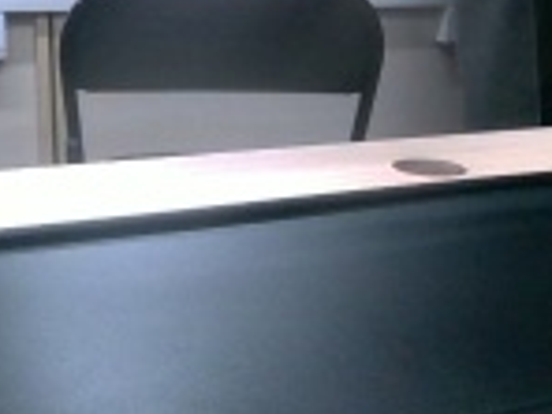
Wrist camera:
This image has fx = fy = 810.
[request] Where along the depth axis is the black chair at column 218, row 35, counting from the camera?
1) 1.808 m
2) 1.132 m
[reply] 2)
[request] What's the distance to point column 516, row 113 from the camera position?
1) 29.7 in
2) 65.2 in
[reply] 2)
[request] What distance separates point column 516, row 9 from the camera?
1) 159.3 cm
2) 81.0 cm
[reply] 1)
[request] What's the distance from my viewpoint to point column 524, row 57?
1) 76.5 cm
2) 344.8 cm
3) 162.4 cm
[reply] 3)
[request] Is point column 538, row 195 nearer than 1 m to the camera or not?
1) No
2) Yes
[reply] 2)
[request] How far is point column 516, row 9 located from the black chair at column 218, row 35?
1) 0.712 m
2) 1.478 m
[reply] 1)
